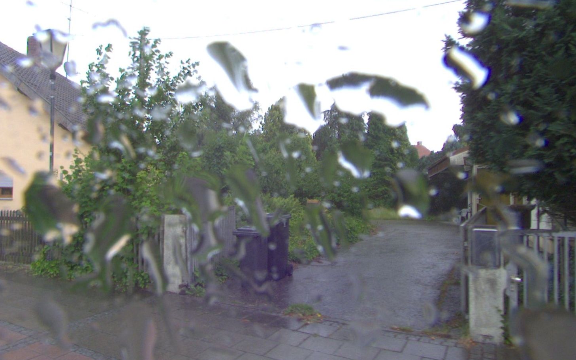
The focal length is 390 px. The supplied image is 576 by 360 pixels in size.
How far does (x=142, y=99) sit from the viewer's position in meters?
6.55

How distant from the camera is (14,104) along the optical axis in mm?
14411

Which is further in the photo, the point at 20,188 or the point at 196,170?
the point at 20,188

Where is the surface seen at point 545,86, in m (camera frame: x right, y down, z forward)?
(2.42, -0.84, 3.93)

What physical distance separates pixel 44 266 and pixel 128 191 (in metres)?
1.94

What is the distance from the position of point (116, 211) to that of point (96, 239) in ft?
2.15

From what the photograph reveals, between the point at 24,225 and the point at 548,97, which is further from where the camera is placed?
the point at 24,225

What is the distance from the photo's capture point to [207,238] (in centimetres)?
612

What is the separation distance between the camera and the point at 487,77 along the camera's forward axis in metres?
4.57

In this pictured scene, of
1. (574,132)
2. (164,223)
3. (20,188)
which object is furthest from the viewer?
(20,188)

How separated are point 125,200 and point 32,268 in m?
2.26

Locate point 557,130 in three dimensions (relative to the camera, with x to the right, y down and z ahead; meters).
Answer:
(2.47, -0.44, 3.84)

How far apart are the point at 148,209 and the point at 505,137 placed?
487 cm

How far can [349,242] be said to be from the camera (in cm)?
1048

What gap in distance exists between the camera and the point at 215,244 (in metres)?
6.40

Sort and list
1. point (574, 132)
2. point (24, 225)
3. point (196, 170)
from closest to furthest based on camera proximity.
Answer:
point (574, 132) < point (196, 170) < point (24, 225)

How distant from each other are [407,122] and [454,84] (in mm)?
36707

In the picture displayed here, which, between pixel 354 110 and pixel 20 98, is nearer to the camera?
pixel 20 98

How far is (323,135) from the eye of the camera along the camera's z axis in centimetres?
3548

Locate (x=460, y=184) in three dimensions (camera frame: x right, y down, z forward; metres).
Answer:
(11.62, 0.32, 27.45)

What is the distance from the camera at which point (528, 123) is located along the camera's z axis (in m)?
4.21

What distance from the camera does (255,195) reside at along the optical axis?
1119cm

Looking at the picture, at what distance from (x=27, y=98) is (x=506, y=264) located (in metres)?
16.7
